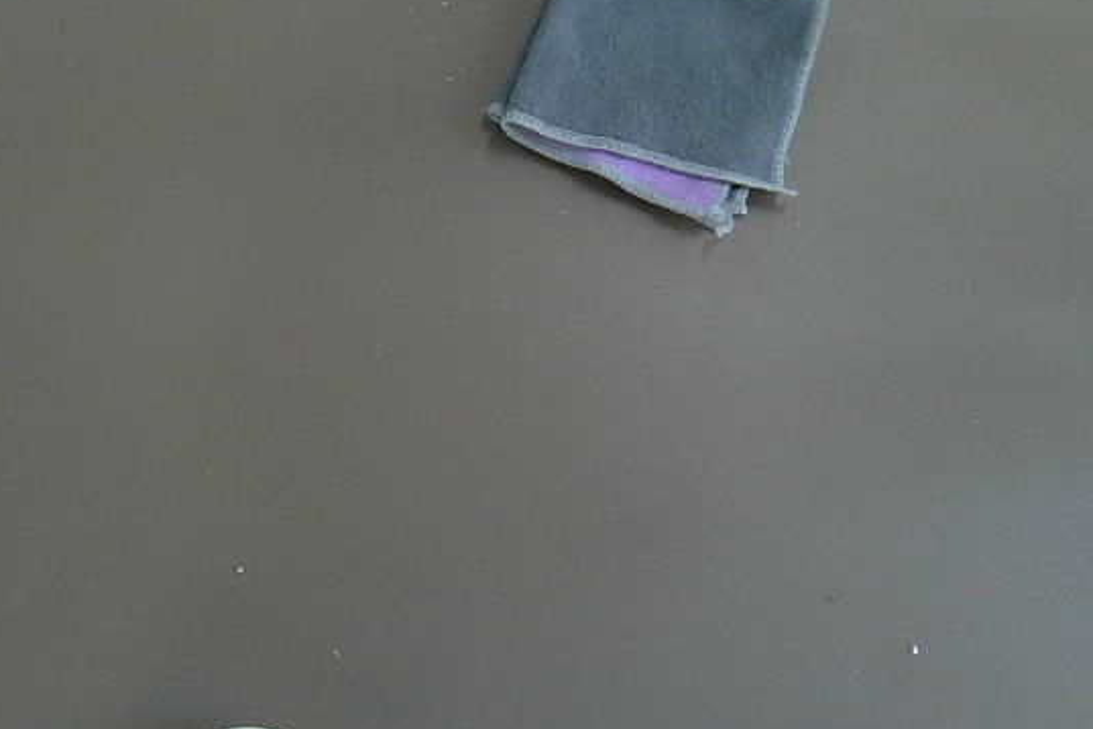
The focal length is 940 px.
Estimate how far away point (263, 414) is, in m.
0.399
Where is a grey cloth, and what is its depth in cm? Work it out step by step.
Location: (674, 70)
Endpoints: (543, 9), (794, 122)
Size in pixels = sqrt((794 - 543)**2 + (122 - 9)**2) = 275 px
True size ~ 12.4 cm
Depth = focal length * true size / size in pixels = 940 * 12.4 / 275 = 42.4 cm
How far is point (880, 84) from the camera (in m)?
0.437
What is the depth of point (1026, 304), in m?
0.414
